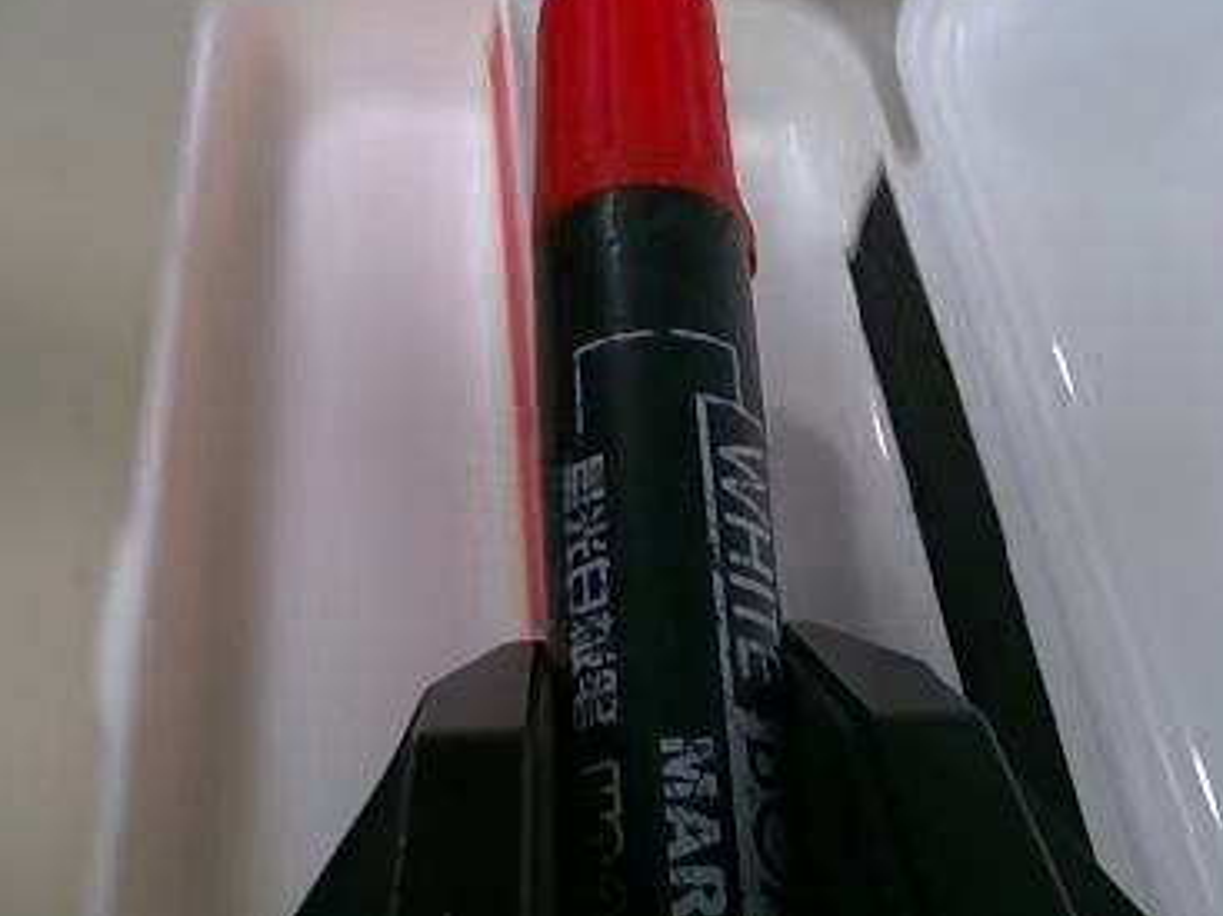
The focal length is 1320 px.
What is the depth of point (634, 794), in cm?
8.2
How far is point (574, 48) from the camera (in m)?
0.12
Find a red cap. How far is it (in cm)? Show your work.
Location: (628, 51)
Endpoints: (539, 87), (722, 74)
Span in pixels = sqrt((722 - 539)^2 + (87 - 74)^2) = 183 px
True span ≈ 1.7 cm
Distance from the camera = focal length * true span / span in pixels = 1320 * 1.7 / 183 = 12.3 cm
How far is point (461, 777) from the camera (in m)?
0.07
